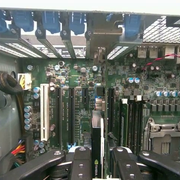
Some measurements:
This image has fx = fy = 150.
(1) At what distance from the camera does the motherboard at pixel (81, 113) appear in centimeters? Roughly is fine. Answer in a sentence.
Solution: Relative to the camera, the motherboard at pixel (81, 113) sits at a depth of 24 cm.
(2) Tell me if the blue latches at pixel (52, 20) is beyond 6 cm from the camera. Return a boolean.
Solution: true
(3) What depth would a depth sensor at the camera report for the spot at (73, 117) in centimeters? Roughly is fine. Answer in a sentence.
Solution: Looking through the camera, the spot at (73, 117) is about 23 cm away.
(4) What is the depth value of the grey metal bracket at pixel (101, 41) in centimeters? Roughly is fine. Answer in a sentence.
Solution: The camera depth at the grey metal bracket at pixel (101, 41) is 13 cm.
(5) Quick one: the spot at (46, 71) or the spot at (159, 166), which is farther out from the camera? Answer in a sentence.
Solution: Between the spot at (159, 166) and the spot at (46, 71), the object deeper in the scene is the spot at (46, 71).
(6) I want to know how far the spot at (38, 160) is from the camera. Give it in centimeters. Roughly is fine. Answer in a sentence.
Solution: Seen from the camera, the spot at (38, 160) lies at a depth of 9 cm.
(7) Please tell me whether the spot at (156, 130) or the spot at (50, 29) is farther from the camera. Answer in a sentence.
Solution: Comparing the spot at (156, 130) with the spot at (50, 29), the object at greater depth is the spot at (156, 130).
